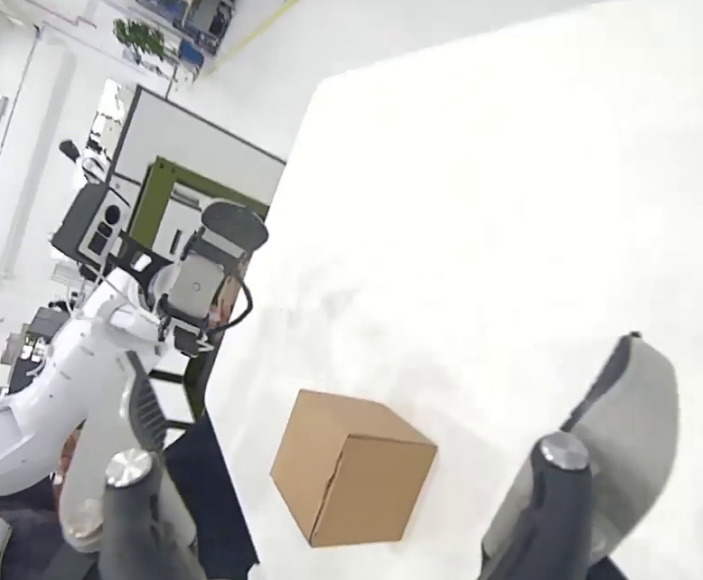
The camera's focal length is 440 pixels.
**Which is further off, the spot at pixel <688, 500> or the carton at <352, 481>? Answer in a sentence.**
Between the carton at <352, 481> and the spot at pixel <688, 500>, the one that lies farther from the camera is the carton at <352, 481>.

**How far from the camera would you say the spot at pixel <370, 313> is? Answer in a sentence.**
In this image, the depth of the spot at pixel <370, 313> is roughly 43.6 cm.

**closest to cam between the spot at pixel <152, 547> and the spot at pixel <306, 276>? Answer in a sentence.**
When the spot at pixel <152, 547> and the spot at pixel <306, 276> are compared by distance to the camera, the closer is the spot at pixel <152, 547>.

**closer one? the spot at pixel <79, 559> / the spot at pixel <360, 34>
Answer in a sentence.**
For the spot at pixel <79, 559> versus the spot at pixel <360, 34>, closer to the camera is the spot at pixel <79, 559>.

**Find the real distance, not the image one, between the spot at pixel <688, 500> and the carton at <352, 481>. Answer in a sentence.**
The actual distance between the spot at pixel <688, 500> and the carton at <352, 481> is close to 19.1 cm.

